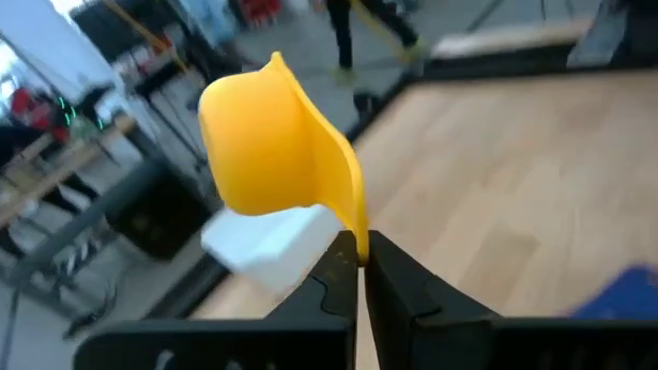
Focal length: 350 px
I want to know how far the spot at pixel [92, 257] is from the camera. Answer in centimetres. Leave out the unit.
244.1
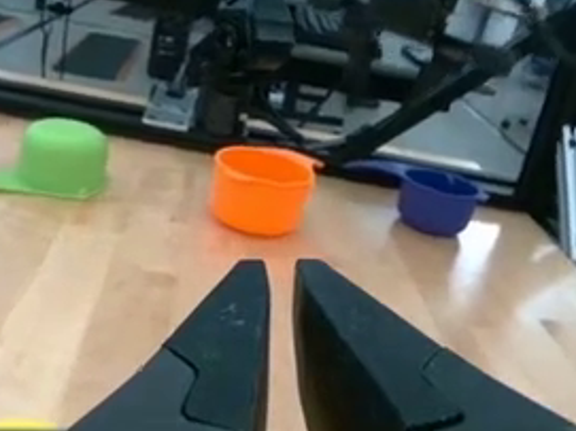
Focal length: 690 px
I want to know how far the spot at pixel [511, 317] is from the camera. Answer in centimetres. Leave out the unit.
55.2
